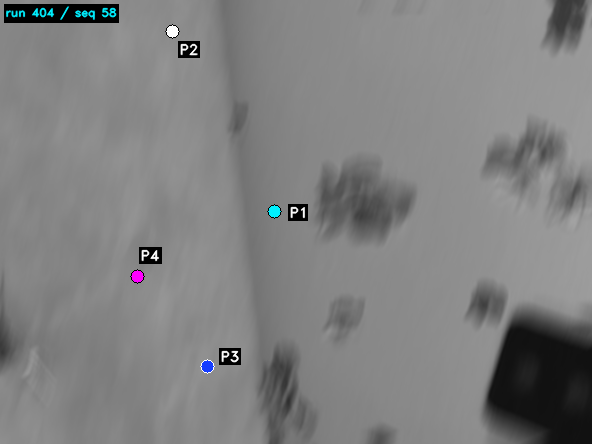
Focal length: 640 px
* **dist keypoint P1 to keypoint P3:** 0.273 m
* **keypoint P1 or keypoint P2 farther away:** Keypoint P1
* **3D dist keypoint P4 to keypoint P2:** 0.243 m
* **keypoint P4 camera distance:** 0.426 m
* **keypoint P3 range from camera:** 0.535 m
